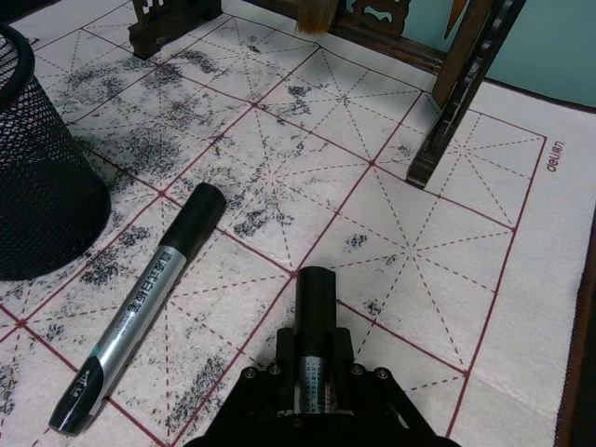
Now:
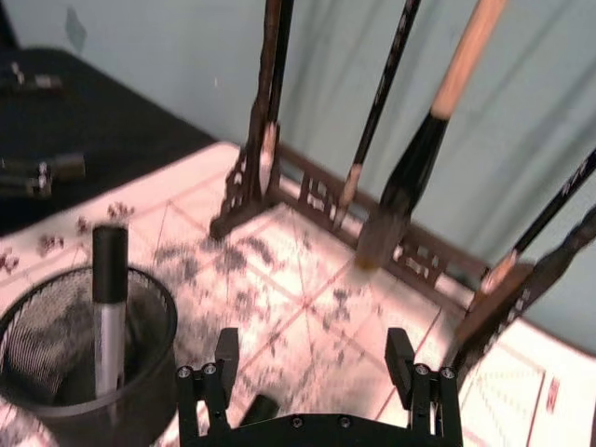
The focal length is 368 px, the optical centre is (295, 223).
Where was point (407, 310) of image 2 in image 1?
[379, 97]
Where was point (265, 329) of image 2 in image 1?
[207, 132]
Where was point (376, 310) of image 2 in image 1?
[342, 100]
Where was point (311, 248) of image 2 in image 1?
[259, 51]
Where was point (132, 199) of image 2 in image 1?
[34, 29]
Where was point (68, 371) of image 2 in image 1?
out of view
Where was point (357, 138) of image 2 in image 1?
out of view
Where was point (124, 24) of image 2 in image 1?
out of view
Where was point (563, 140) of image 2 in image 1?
out of view
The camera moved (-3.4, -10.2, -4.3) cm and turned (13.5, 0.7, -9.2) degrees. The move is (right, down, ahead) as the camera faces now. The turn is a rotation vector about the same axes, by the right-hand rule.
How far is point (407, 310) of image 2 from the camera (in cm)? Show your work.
Match in image 1: (379, 97)
Lens distortion: small
Corrected for the turn = (379, 97) rotated by (-13.5, -0.7, 9.2) degrees = (382, 202)
Disparity in y = 202 - 310 = -108 px
Pixels from centre = 202 - 223 = -21 px
Depth = (focal length * move down - pixels from centre * move ahead) / disparity = (368 * (-10.2) - (-21) * (-4.3)) / (-108) = (-3753.6 - 90.3) / (-108) = -3843.9 / (-108) = 35.6 cm
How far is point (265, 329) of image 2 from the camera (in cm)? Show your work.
Match in image 1: (207, 132)
Lens distortion: small
Corrected for the turn = (207, 132) rotated by (-13.5, -0.7, 9.2) degrees = (214, 207)
Disparity in y = 207 - 329 = -122 px
Pixels from centre = 207 - 223 = -16 px
Depth = (focal length * move down - pixels from centre * move ahead) / disparity = (368 * (-10.2) - (-16) * (-4.3)) / (-122) = (-3753.6 - 68.8) / (-122) = -3822.4 / (-122) = 31.3 cm
